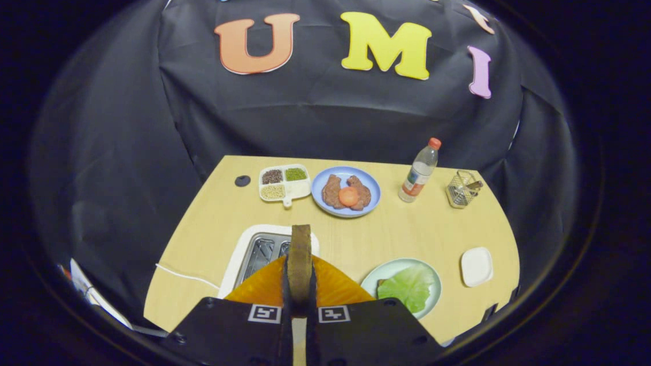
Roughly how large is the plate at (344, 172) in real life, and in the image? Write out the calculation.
Actual size ≈ 20.8 cm
Edges: (311, 191), (380, 191)
Apparent size = 380 − 311 = 69 px
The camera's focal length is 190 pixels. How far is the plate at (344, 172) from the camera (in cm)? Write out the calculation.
Depth = focal length × actual size / apparent size = 190 × 20.8 / 69 = 57.3 cm
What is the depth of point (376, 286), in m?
0.300
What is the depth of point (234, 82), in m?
0.586
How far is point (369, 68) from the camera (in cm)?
54.0
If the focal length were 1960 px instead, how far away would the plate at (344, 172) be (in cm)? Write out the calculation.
Depth = focal length × actual size / apparent size = 1960 × 20.8 / 69 = 590.8 cm
